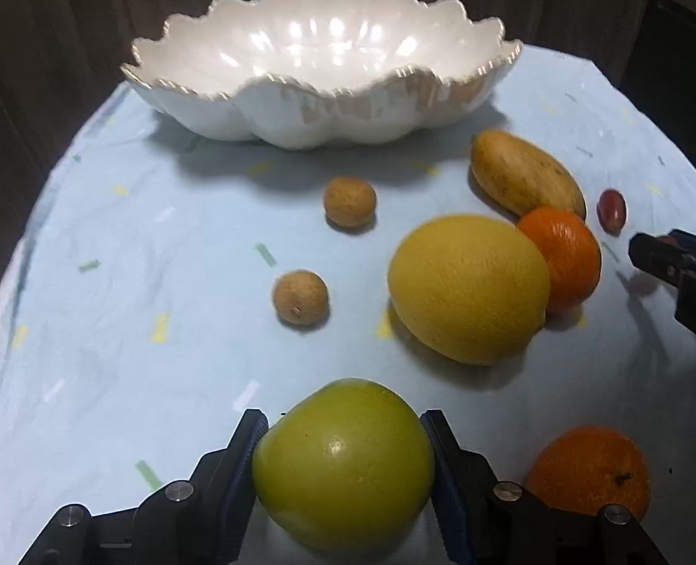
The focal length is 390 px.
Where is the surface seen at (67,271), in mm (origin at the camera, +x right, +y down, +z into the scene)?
(-155, -10, 172)

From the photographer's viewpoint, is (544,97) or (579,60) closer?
(544,97)

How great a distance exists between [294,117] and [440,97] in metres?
0.08

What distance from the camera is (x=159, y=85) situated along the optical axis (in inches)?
6.28

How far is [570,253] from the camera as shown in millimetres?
138

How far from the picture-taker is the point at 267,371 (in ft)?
0.47

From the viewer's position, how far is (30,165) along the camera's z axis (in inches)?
26.41

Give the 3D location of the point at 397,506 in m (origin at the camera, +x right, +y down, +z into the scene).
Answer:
(0.011, 0.048, 0.072)

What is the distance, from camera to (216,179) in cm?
21.3

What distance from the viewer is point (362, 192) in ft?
0.59

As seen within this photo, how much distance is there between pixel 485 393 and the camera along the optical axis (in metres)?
0.14

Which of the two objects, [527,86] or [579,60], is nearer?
[527,86]

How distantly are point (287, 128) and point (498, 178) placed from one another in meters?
0.11

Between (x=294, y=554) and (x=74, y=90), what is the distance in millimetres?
886

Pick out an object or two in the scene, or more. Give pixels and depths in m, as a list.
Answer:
- white scalloped bowl (322, 52): 0.321 m
- yellow lemon (466, 286): 0.116 m
- mango (524, 174): 0.180 m
- green apple (344, 461): 0.074 m

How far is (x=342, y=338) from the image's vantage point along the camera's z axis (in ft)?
0.50

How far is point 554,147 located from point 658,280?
0.409ft

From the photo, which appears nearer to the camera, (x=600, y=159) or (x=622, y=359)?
(x=622, y=359)
